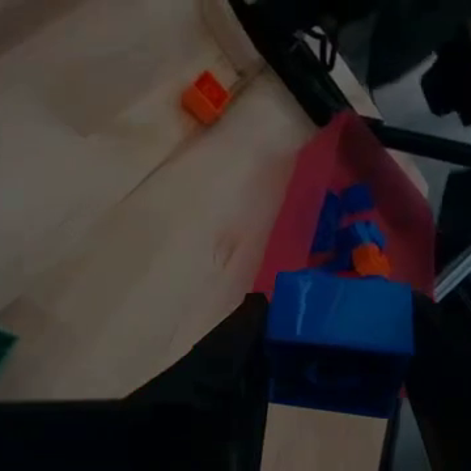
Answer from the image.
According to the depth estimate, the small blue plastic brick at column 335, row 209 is 454 mm from the camera.
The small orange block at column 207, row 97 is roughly 35 mm across.
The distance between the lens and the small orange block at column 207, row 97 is 365 mm.
